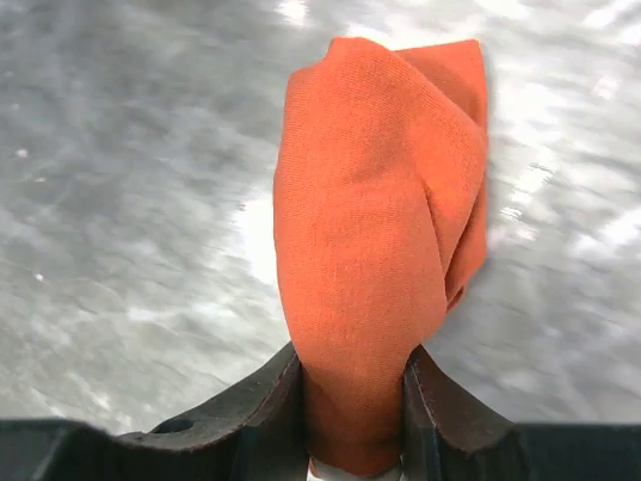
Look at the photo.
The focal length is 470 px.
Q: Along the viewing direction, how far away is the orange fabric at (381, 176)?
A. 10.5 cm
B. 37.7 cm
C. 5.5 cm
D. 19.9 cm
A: A. 10.5 cm
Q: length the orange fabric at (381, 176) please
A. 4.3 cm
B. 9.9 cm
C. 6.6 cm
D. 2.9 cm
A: B. 9.9 cm
